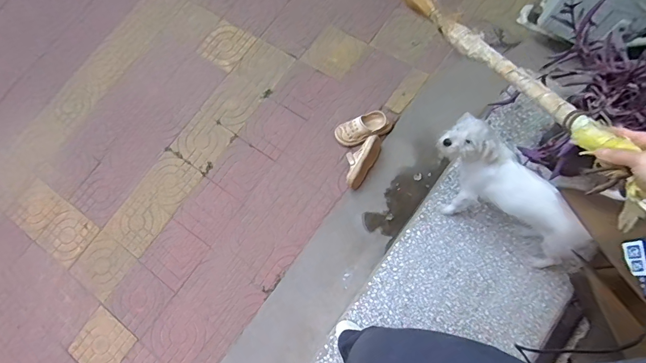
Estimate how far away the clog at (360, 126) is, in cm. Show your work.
Edges: (335, 140), (389, 118)
Physical size ≈ 26.0 cm
Size in pixels = √((389 − 335)² + (140 − 118)²) = 58 px
Focal length ≈ 350 px
Depth = focal length × physical size ÷ size in pixels = 350 × 26.0 ÷ 58 = 156.9 cm
